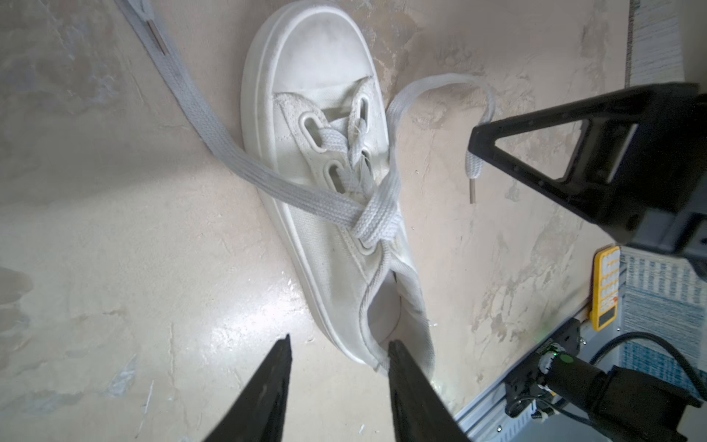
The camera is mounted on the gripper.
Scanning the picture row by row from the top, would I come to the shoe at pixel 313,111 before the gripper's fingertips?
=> Yes.
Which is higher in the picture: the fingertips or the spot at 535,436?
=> The fingertips are higher in the picture.
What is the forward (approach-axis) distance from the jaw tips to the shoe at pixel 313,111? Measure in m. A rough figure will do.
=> Approximately 0.09 metres.
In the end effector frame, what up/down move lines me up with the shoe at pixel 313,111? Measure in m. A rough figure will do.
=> Looks like 0.07 metres up.
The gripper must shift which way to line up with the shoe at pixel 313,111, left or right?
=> It's left for the shoe at pixel 313,111.
